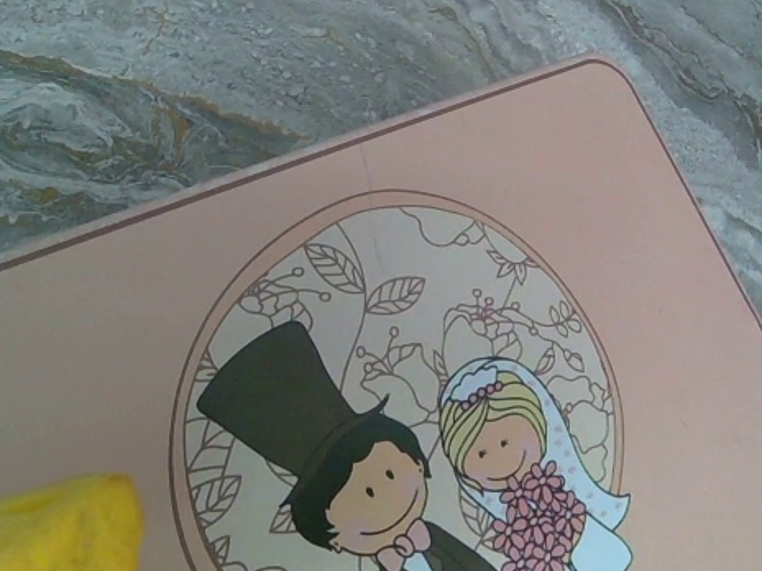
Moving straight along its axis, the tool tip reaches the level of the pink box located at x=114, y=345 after 4 cm.
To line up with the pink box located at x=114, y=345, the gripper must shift left.
